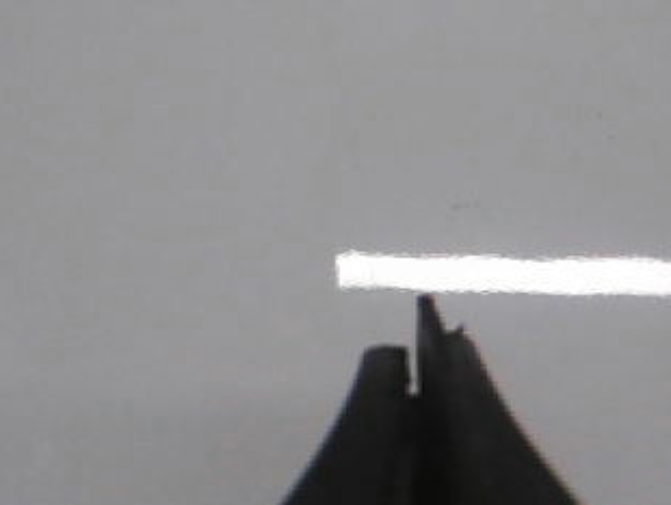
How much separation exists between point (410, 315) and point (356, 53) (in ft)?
0.28

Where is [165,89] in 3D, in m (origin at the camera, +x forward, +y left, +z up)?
(0.350, 0.056, 0.053)

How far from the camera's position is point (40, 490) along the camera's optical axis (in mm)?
346

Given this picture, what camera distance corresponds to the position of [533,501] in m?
0.08

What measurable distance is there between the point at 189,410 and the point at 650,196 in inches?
6.22

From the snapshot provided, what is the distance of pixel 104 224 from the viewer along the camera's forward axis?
0.35 meters

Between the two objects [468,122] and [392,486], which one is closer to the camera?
[392,486]

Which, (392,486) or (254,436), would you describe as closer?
(392,486)

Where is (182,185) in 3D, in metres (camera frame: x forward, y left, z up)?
(0.348, 0.049, 0.022)

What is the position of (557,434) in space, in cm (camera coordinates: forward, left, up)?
(32.3, -6.7, -5.4)

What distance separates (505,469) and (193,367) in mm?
262

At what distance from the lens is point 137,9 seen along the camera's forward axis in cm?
35.3

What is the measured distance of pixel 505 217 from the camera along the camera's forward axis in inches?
13.05

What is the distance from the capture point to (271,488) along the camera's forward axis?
0.33m

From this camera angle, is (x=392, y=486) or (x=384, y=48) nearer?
(x=392, y=486)

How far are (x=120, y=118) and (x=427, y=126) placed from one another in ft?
0.33

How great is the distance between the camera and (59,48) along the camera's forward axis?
1.165 ft

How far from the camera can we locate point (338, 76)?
34.3cm

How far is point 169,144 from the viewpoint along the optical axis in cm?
34.9

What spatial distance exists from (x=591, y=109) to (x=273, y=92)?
0.339 feet

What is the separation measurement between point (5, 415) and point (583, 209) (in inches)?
7.55
